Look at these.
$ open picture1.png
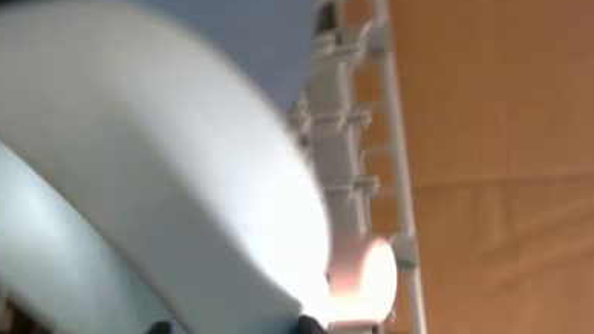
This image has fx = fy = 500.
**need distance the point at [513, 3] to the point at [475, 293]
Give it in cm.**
28.9 cm

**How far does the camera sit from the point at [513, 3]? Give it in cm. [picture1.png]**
50.7 cm

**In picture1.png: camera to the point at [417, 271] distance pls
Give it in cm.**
45.7 cm

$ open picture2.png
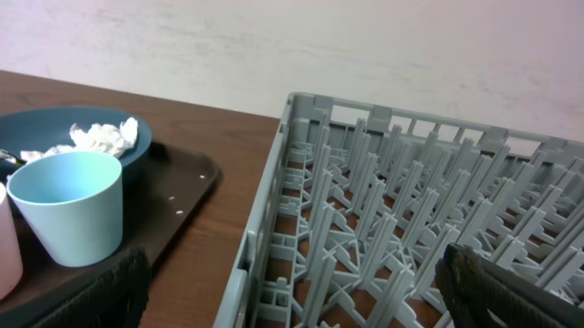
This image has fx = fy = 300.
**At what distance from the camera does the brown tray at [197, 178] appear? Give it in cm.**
39.9 cm

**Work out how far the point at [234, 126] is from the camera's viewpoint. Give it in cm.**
55.9 cm

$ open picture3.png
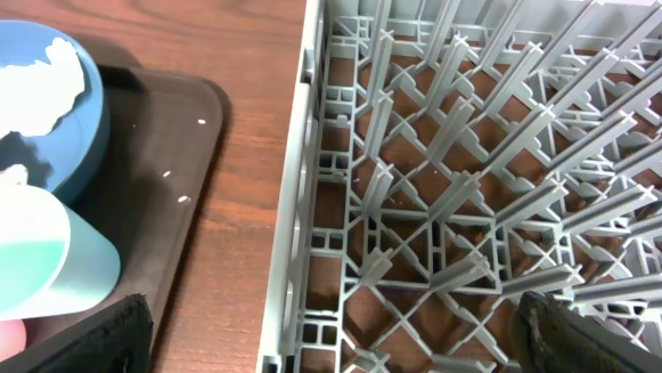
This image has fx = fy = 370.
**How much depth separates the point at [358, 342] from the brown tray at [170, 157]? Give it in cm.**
5.1 cm

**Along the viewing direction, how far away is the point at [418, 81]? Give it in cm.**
35.0 cm

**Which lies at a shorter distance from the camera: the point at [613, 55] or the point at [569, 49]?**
the point at [613, 55]

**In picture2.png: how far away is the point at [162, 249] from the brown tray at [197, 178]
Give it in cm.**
12.9 cm

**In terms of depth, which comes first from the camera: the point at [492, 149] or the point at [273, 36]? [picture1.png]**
the point at [273, 36]

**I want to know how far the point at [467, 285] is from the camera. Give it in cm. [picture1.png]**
54.9 cm

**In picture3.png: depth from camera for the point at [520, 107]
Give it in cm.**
34.3 cm

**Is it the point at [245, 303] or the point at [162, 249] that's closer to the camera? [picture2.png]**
the point at [245, 303]

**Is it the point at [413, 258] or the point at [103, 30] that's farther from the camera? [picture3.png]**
the point at [103, 30]

